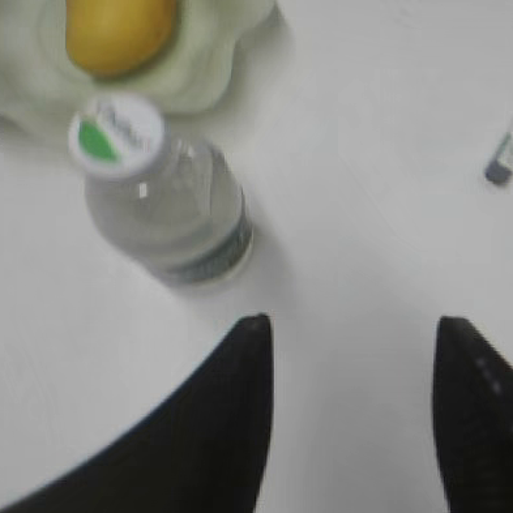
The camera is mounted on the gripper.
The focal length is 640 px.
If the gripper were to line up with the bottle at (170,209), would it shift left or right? left
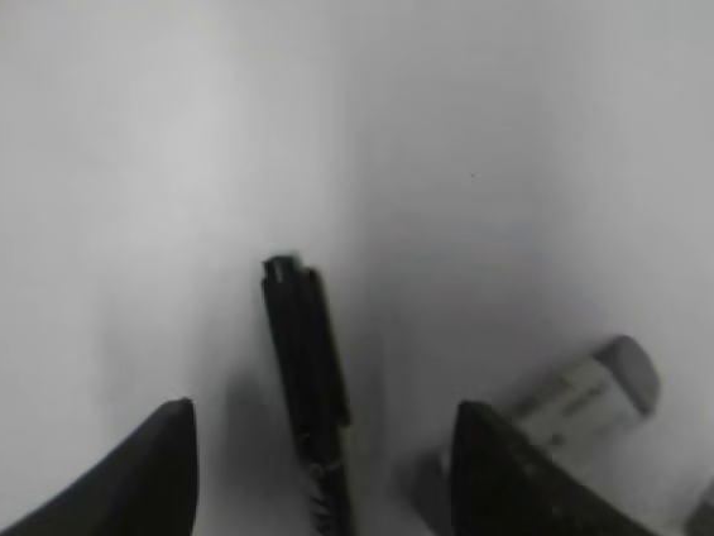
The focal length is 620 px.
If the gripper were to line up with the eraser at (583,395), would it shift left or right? right
